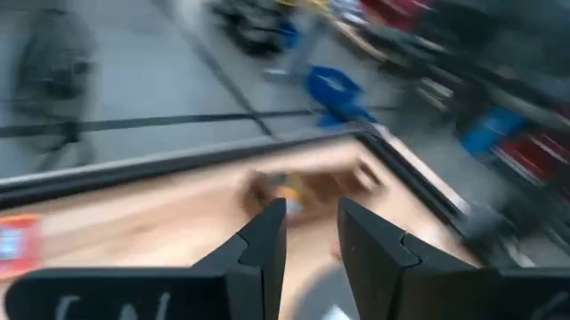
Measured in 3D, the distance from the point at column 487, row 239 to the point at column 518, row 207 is 4 in.
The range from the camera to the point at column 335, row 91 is 110 in.
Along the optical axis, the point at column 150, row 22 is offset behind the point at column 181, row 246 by 87 in.
